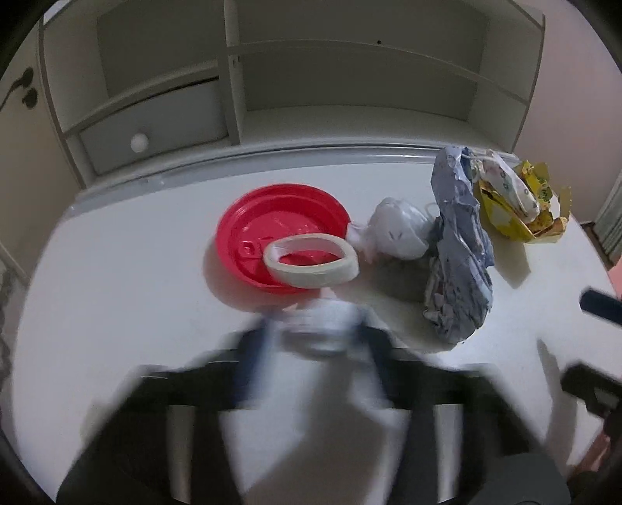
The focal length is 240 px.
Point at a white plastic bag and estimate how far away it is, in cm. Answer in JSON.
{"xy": [398, 230], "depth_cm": 11.8}
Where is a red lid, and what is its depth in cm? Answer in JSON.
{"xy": [273, 213], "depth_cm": 16.3}
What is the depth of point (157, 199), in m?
0.19
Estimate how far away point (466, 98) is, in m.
0.35
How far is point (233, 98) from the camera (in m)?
0.22
